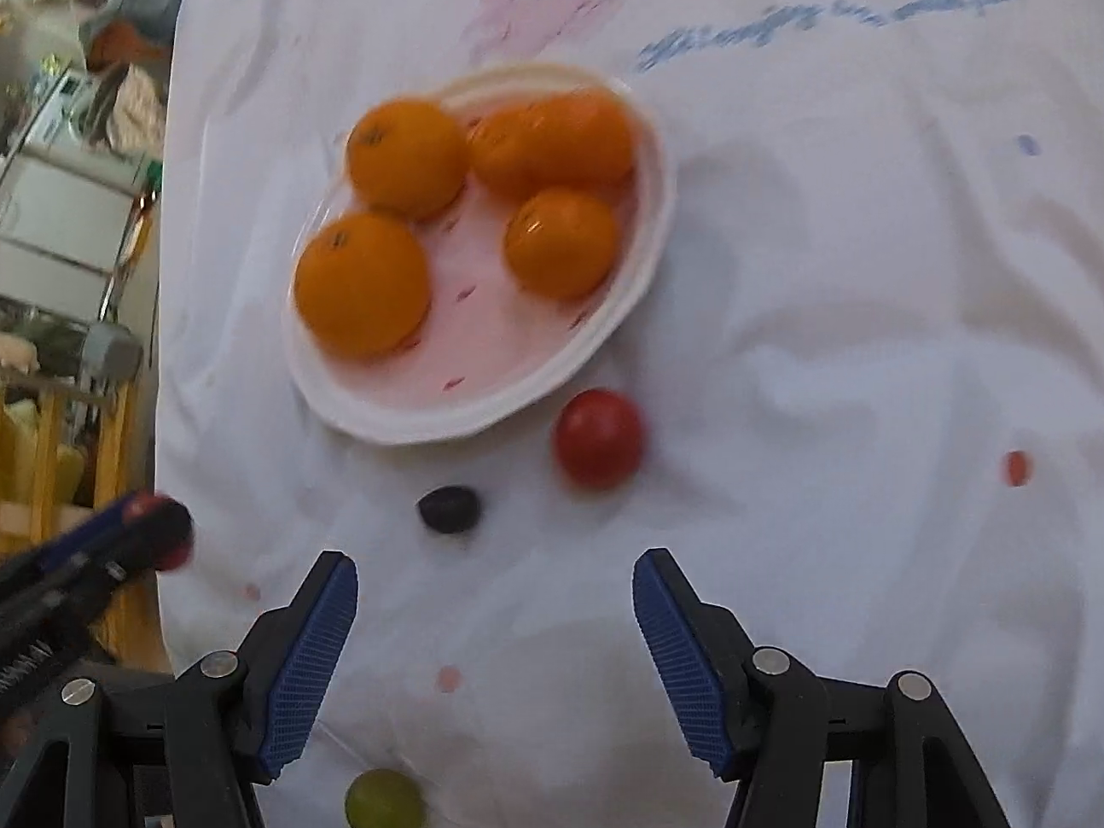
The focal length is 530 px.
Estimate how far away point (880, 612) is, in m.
0.110
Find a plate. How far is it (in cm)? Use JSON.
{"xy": [495, 348], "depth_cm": 21.2}
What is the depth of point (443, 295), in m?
0.235
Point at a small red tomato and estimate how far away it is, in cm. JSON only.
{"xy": [599, 429], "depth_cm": 16.1}
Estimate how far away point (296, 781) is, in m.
0.193
